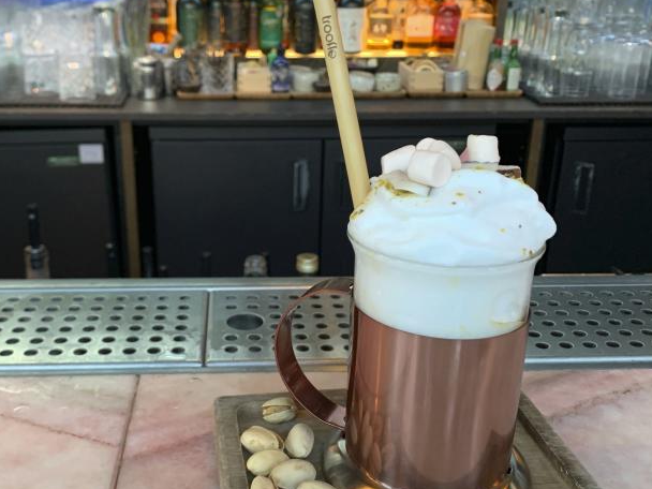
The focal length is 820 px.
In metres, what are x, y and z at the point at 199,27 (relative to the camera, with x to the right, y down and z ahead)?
(-0.49, -0.85, 3.16)

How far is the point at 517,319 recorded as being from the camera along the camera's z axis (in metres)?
0.59

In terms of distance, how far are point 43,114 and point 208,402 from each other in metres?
2.02

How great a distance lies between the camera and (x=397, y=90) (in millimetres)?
2958

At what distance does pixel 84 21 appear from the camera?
9.06 ft

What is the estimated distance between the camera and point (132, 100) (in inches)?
112

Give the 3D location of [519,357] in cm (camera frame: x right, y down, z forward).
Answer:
(14, 8, 62)

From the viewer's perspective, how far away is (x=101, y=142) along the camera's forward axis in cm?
266

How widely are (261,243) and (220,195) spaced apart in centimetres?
22

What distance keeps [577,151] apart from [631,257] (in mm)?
479

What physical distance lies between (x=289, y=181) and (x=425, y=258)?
223 centimetres

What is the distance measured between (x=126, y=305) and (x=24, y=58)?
7.14 ft

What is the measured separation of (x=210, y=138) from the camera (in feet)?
8.84

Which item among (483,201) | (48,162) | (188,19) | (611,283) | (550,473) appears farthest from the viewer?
(188,19)

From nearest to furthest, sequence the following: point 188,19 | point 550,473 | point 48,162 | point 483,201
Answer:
point 483,201, point 550,473, point 48,162, point 188,19

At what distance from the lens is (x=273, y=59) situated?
9.71ft

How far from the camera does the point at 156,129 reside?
2.67m

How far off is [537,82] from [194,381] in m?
2.55

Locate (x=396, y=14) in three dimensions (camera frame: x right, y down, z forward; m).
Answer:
(0.28, -0.91, 3.27)

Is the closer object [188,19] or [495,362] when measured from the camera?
[495,362]

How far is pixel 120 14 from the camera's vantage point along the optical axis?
9.14 ft

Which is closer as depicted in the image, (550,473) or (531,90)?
(550,473)

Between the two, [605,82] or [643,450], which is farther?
[605,82]
